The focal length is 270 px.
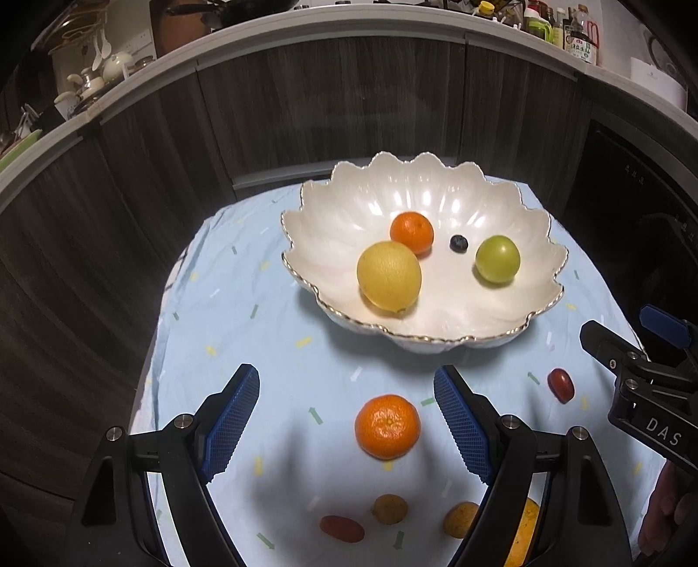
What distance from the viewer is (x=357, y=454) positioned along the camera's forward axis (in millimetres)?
169

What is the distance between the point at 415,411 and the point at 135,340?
83.8cm

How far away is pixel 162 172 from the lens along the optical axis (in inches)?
21.19

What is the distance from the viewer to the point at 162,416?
183 millimetres

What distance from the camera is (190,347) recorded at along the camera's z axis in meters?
0.229

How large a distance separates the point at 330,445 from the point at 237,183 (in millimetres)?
643

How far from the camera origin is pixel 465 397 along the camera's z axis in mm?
85

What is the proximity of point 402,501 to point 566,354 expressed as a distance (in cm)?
20.1

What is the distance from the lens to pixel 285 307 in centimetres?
25.5

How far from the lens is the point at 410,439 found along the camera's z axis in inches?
6.03

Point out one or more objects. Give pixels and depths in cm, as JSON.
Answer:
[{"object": "green fruit", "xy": [497, 258], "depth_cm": 22.1}, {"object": "blueberry", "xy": [458, 243], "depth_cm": 27.2}, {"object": "lemon", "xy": [388, 276], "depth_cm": 20.7}]

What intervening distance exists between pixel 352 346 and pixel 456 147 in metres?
0.580

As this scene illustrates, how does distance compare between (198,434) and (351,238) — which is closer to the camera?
(198,434)

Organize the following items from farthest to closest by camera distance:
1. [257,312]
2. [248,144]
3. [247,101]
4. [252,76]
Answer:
1. [248,144]
2. [247,101]
3. [252,76]
4. [257,312]

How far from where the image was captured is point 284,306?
256 mm

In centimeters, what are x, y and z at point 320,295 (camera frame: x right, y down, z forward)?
(-1.8, -0.1, 19.7)

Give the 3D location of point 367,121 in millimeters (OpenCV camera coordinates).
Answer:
(48, -387, 502)

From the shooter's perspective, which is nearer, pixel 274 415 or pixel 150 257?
pixel 274 415
